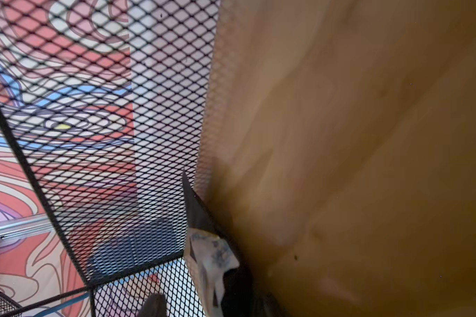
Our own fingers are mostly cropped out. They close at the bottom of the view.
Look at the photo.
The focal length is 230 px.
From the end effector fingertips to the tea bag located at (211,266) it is 1.6 cm.
